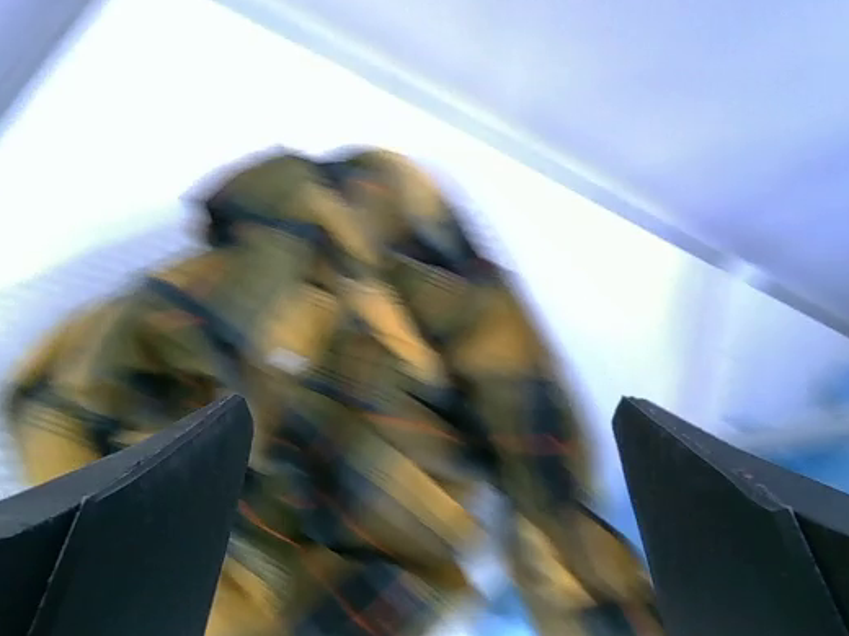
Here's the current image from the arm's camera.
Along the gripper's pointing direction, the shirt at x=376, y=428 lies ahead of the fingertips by 0.103 m.
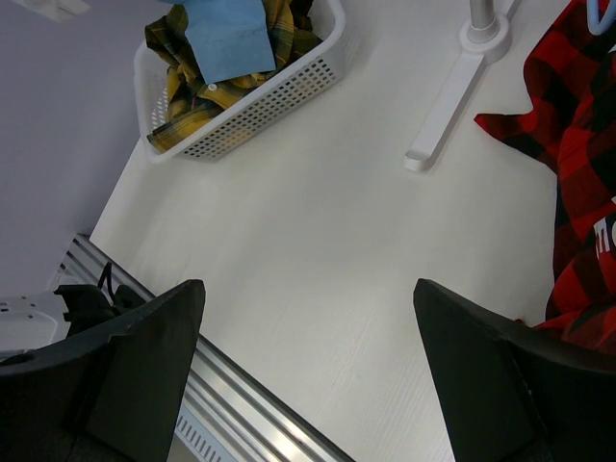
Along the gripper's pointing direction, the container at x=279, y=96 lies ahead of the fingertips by 0.416 m.
